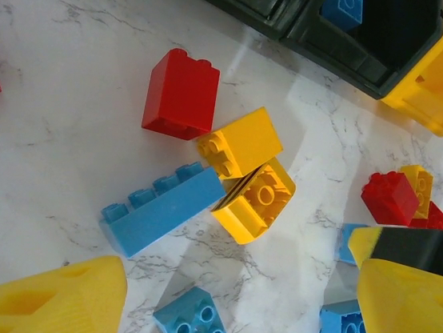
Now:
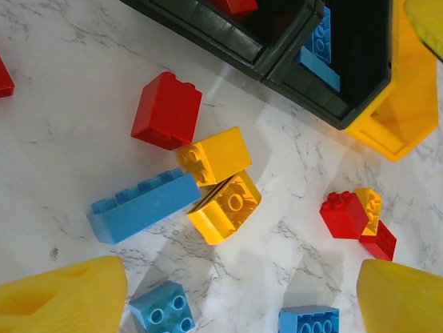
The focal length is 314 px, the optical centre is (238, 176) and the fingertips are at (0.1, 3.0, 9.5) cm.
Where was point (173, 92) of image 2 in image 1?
[185, 73]
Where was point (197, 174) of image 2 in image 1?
[219, 166]
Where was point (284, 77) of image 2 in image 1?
[308, 34]
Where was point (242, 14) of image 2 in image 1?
out of view
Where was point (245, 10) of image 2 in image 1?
out of view
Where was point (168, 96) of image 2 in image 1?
[179, 79]
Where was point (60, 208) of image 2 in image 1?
[68, 217]
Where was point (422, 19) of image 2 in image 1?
out of view
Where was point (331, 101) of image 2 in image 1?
[367, 63]
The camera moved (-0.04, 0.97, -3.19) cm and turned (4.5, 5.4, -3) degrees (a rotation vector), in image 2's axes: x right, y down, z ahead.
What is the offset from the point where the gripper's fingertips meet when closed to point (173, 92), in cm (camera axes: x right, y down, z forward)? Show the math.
Match in image 1: (185, 73)
Lens distortion: small
Corrected for the turn = (185, 73) rotated by (-4.5, -5.4, 3) degrees = (160, 95)
Shift in x = 160 - 173 = -13 px
Pixels from centre = 160 - 238 = -78 px
Depth = (focal length × move right - pixels from centre × move ahead) / shift = (314 × (-0.04) - (-78) × (-3.19)) / (-13) = (-12.56 - 248.82) / (-13) = -261.38 / (-13) = 20.1 cm
Right of the camera = (x - centre x) × depth / focal length = (173 - 238) × 20.1 / 314 = -4.2 cm
Down from the camera = (y - centre y) × depth / focal length = (92 - 176) × 20.1 / 314 = -5.4 cm
From the fingertips = (right, down, depth) - fingertips = (-4.2, -5.4, 20.1) - (0.1, 3.0, 9.5) = (-4.3, -8.4, 10.6) cm
Between the fingers? no
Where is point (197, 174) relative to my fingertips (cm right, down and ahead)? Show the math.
Match in image 1: (219, 166)
Lens distortion: small
Corrected for the turn = (219, 166) rotated by (-4.5, -5.4, 3) degrees = (189, 189)
Shift in y = 189 - 174 = 15 px
Pixels from centre = 189 - 176 = 13 px
Depth = (focal length × move down - pixels from centre × move ahead) / shift = (314 × 0.97 - 13 × (-3.19)) / 15 = (304.58 - (-41.47)) / 15 = 346.05 / 15 = 23.1 cm
Right of the camera = (x - centre x) × depth / focal length = (197 - 238) × 23.1 / 314 = -3.0 cm
Down from the camera = (y - centre y) × depth / focal length = (174 - 176) × 23.1 / 314 = -0.1 cm
From the fingertips = (right, down, depth) - fingertips = (-3.0, -0.1, 23.1) - (0.1, 3.0, 9.5) = (-3.1, -3.1, 13.6) cm
Between the fingers? no
